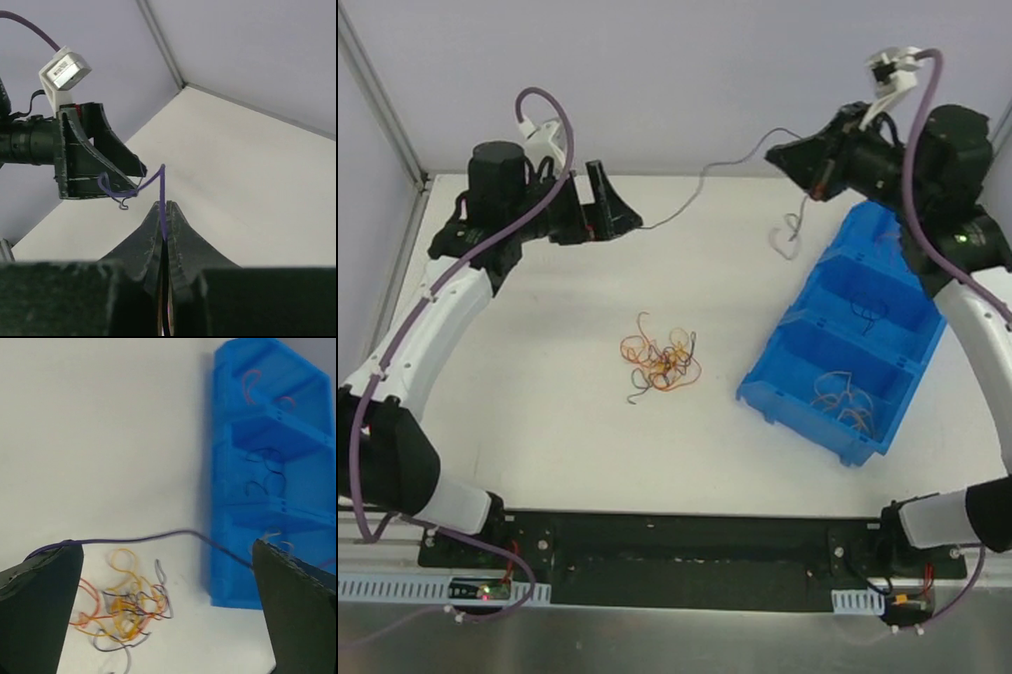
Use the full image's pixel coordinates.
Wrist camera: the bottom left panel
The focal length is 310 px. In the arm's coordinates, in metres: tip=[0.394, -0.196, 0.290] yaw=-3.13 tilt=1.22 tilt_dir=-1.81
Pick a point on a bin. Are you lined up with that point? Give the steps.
Bin: pixel (231, 512)
Spot straight below the gripper: (45, 572)
Gap right in the picture ≈ 0.245 m
Gap up in the picture ≈ 0.096 m
Picture right, in the arm's axes = (cos(yaw), sin(yaw)) = (cos(-3.13), sin(-3.13)) = (-1.000, -0.012)
Picture up, in the arm's axes = (-sin(yaw), cos(yaw)) = (0.012, -1.000)
Move = gap right × picture right + gap up × picture up = 0.245 × (-1.000, -0.012) + 0.096 × (0.012, -1.000) = (-0.244, -0.099) m
Target = tip + move = (0.394, -0.196) + (-0.244, -0.099) = (0.150, -0.295) m
Length of the move = √((-0.244)² + (-0.099)²) = 0.263 m
Lined up (within 0.02 m)? 0.263 ≥ 0.02, so no
